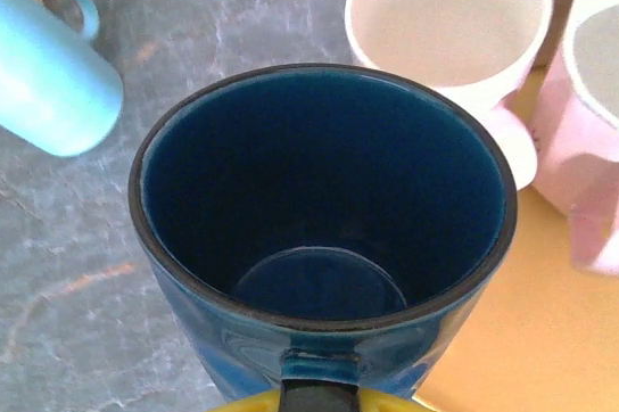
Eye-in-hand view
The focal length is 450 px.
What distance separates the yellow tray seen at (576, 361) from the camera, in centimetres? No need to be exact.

The camera is 23 cm from the yellow tray seen at (576, 361).

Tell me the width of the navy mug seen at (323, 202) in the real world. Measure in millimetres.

Just about 79 mm.

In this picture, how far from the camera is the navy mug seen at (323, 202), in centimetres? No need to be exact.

It's about 16 cm away.

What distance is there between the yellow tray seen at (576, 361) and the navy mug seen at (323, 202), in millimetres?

That's roughly 165 mm.

